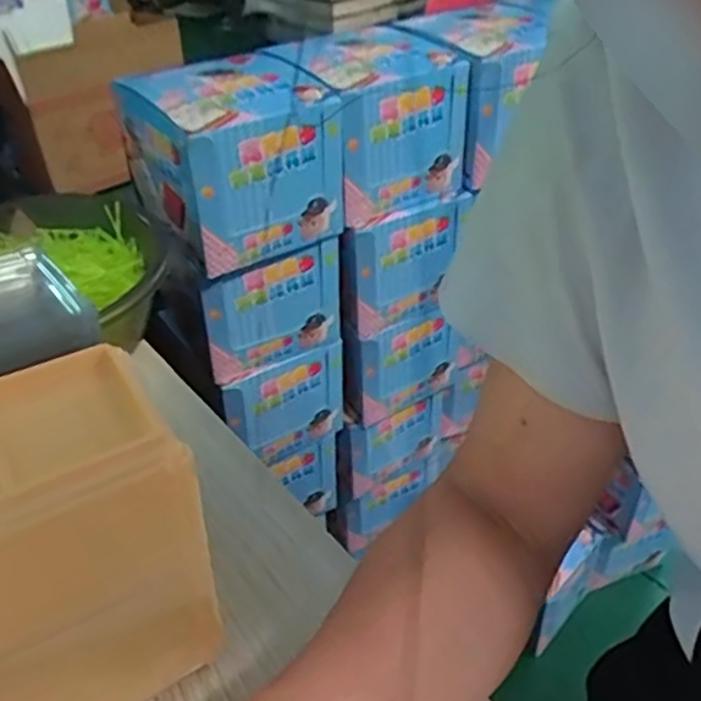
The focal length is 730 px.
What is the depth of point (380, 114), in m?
0.668
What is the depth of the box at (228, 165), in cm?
67.6
